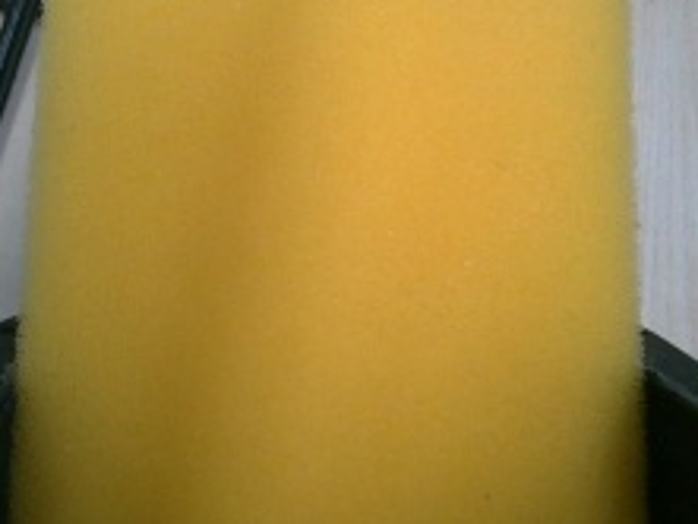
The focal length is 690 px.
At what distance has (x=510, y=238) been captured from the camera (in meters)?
0.073

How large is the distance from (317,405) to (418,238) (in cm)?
1.9

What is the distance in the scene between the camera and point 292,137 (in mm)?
69

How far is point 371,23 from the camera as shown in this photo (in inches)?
2.79

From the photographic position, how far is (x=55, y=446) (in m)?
0.068

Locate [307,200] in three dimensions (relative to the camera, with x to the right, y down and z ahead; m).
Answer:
(-0.004, -0.006, 0.069)

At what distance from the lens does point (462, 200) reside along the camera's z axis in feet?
0.235

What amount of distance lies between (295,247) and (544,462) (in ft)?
0.110

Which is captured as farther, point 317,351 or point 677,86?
point 677,86

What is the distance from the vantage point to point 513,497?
71 mm

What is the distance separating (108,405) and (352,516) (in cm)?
2.7

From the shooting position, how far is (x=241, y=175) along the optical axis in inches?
2.69

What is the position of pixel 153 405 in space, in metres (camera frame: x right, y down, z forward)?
(-0.020, 0.014, 0.066)

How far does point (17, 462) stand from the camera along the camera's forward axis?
7.0 centimetres

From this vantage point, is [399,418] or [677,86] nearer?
[399,418]

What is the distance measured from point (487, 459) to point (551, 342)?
0.045ft

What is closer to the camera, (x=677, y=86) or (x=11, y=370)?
(x=11, y=370)

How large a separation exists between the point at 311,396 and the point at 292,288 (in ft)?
0.035

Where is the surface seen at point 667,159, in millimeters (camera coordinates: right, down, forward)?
(80, -26, 189)

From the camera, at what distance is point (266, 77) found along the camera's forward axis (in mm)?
69
